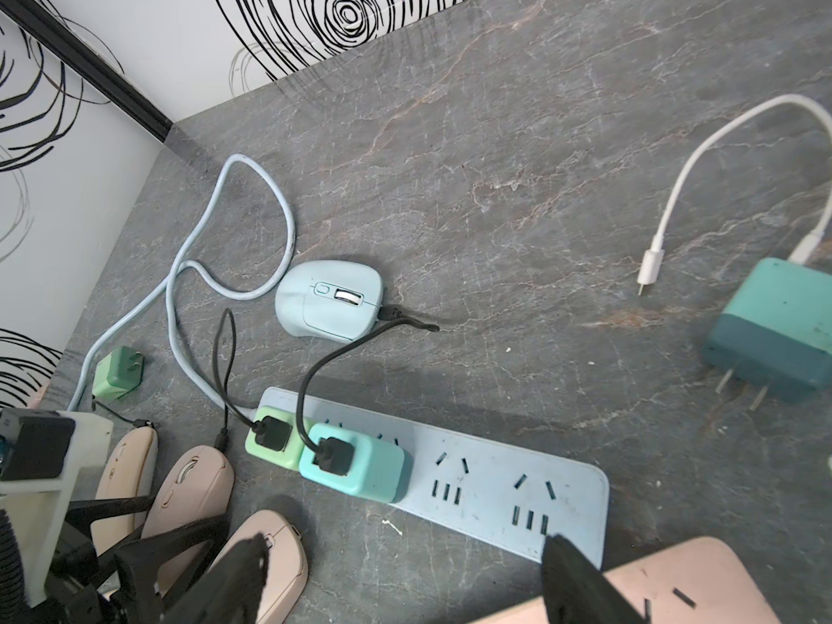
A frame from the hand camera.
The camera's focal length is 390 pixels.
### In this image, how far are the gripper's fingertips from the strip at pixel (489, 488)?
It's 0.107 m.

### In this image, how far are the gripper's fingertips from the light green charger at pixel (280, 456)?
It's 0.122 m.

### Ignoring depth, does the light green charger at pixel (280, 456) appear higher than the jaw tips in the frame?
Yes.

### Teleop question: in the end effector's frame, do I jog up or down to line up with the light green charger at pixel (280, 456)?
Move down.

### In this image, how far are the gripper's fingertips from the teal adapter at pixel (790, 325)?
It's 0.180 m.

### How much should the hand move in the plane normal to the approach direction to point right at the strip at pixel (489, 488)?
It's 0.041 m right and 0.061 m down.

